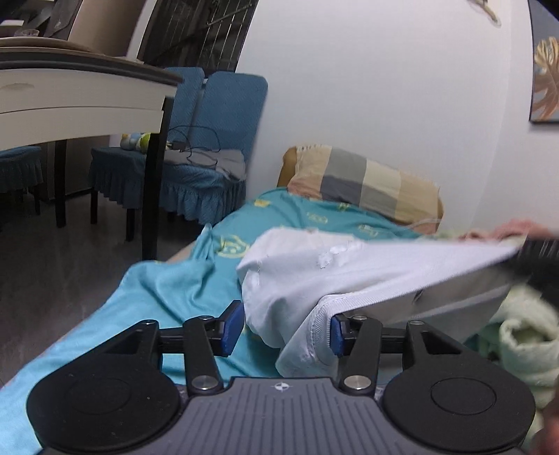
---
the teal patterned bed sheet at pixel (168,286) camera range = 35cm.
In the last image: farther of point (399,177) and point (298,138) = Point (298,138).
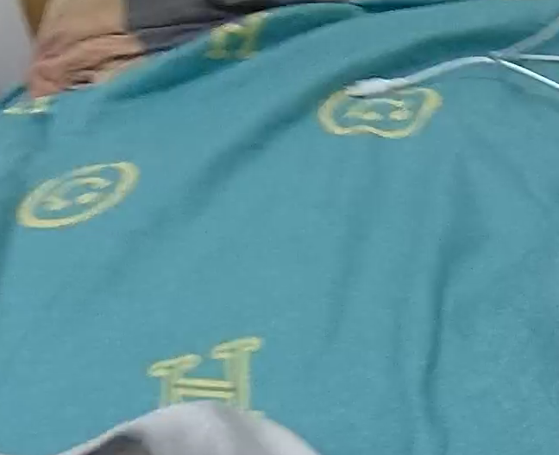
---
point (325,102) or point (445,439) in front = Point (445,439).
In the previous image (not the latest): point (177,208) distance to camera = 109cm.
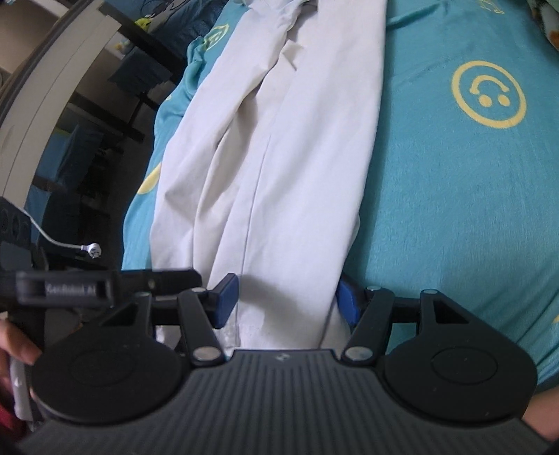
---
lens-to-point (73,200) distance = 125cm.
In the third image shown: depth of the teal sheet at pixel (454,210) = 14cm.
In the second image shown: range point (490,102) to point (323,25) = 18cm.
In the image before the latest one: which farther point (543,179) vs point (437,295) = Point (543,179).
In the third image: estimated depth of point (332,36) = 20cm.
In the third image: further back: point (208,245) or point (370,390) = Point (208,245).
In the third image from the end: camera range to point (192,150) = 120cm.
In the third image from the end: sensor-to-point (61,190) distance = 98cm.
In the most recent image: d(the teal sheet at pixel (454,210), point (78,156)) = 184cm.
